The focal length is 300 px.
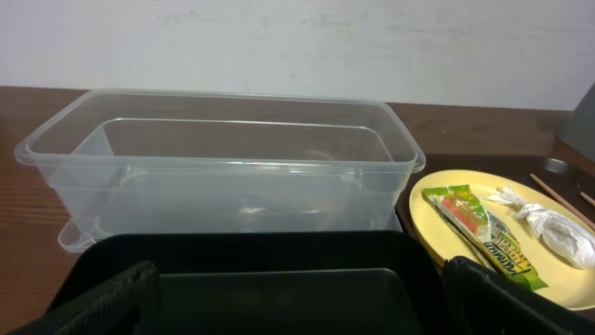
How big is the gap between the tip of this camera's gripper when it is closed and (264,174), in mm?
148

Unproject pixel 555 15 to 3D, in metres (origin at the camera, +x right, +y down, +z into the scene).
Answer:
(0.453, -0.270, 0.531)

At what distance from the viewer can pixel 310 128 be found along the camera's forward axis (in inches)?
13.76

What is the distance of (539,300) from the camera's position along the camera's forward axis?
0.214ft

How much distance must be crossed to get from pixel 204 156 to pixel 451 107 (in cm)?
50.4

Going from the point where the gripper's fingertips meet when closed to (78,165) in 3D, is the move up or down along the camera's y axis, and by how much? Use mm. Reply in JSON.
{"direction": "up", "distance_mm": 36}

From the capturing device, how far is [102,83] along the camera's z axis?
1.831 feet

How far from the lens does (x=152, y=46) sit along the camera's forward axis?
1.727 ft

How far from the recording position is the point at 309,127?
349mm

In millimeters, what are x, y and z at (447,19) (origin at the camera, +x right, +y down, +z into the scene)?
(259, -260, 524)

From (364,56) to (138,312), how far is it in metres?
0.56

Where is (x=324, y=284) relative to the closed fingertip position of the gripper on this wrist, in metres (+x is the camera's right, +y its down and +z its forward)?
(0.022, 0.065, 0.161)

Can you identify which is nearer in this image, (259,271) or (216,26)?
(259,271)

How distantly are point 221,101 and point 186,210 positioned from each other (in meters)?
0.13

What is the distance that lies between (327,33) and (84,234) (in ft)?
1.52

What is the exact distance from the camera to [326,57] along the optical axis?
55.2 cm

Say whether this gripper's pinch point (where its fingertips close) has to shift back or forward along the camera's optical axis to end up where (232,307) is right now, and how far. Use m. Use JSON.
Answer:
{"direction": "forward", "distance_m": 0.138}

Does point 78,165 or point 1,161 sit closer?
point 78,165

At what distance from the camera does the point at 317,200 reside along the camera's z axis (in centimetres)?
26.0

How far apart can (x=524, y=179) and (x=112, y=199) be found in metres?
0.49

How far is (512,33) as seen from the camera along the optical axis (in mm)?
544

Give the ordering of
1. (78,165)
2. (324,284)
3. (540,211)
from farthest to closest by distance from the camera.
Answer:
(540,211), (324,284), (78,165)

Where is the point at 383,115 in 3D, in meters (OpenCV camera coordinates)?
(0.090, -0.056, 0.323)

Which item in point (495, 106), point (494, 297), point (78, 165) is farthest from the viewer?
point (495, 106)

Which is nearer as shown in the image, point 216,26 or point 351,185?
point 351,185

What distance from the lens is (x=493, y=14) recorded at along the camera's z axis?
0.52 metres

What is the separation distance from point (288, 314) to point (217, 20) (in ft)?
1.56
